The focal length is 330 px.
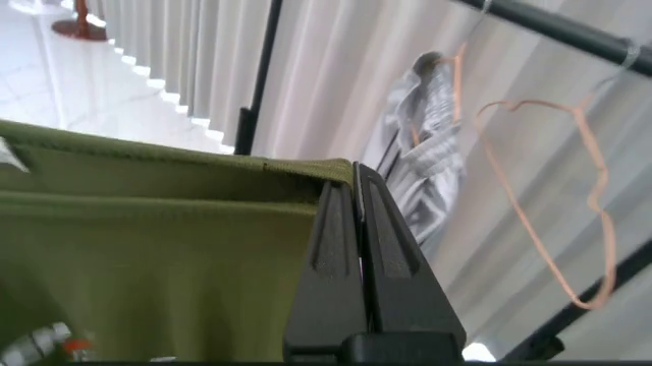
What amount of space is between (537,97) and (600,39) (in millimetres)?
515

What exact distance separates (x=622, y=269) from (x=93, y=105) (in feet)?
7.583

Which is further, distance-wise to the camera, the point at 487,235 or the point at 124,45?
the point at 124,45

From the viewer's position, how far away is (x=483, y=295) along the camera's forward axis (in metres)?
1.167

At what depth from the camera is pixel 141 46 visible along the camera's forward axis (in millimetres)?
2217

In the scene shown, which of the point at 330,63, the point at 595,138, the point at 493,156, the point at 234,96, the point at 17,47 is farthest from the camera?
the point at 17,47

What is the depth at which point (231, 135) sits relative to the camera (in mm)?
1830

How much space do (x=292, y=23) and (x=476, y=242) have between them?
3.718 feet

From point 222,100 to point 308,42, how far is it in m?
0.672

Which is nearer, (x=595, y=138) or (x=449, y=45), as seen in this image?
(x=595, y=138)

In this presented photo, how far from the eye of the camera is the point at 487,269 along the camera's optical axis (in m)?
1.133

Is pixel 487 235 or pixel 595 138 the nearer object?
pixel 595 138

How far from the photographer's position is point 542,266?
0.998m

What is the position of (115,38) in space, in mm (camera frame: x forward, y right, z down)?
(2388, -1518, -1065)

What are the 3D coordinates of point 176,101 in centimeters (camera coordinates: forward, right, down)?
(212.6, -94.6, -53.2)

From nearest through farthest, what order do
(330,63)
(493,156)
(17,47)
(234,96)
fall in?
1. (493,156)
2. (330,63)
3. (234,96)
4. (17,47)

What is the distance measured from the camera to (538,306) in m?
1.057

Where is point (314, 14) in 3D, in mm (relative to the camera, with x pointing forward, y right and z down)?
(1314, -35, -676)

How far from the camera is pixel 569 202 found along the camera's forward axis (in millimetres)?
912

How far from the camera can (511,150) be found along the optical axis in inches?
38.43

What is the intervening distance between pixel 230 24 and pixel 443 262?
1.452 meters

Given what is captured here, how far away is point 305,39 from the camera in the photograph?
54.37 inches

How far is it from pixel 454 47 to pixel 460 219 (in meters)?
0.568
